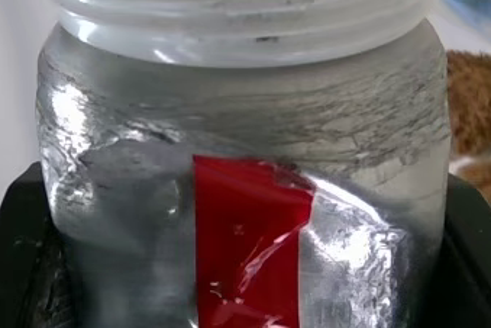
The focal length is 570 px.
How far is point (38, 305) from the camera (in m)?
0.062
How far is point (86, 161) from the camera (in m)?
0.062
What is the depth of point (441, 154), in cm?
6.4
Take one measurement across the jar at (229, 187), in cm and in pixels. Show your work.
Real span ≈ 4.6 cm
Edges: (47, 187), (445, 187)
Span in the image = 445 − 47 = 398 px
